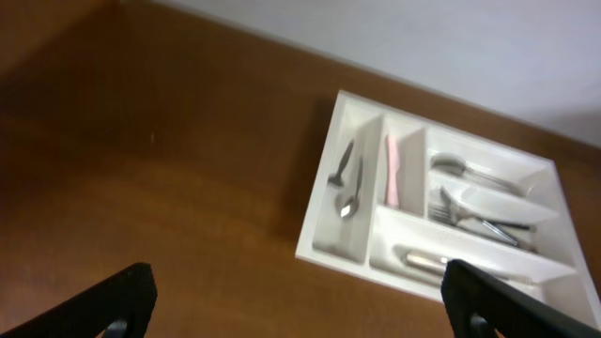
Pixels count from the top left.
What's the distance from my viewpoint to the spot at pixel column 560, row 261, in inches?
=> 18.8 inches
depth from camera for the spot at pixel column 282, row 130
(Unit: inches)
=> 21.8 inches
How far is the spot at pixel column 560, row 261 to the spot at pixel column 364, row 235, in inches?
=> 13.1 inches
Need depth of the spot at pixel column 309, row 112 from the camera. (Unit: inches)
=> 23.4 inches
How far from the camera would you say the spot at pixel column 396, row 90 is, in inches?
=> 27.2 inches
